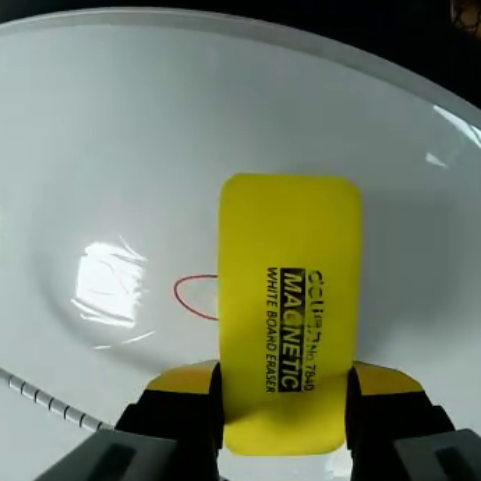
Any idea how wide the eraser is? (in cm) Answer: I'd say 4.3 cm.
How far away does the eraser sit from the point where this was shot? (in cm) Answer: I'd estimate 8.8 cm.
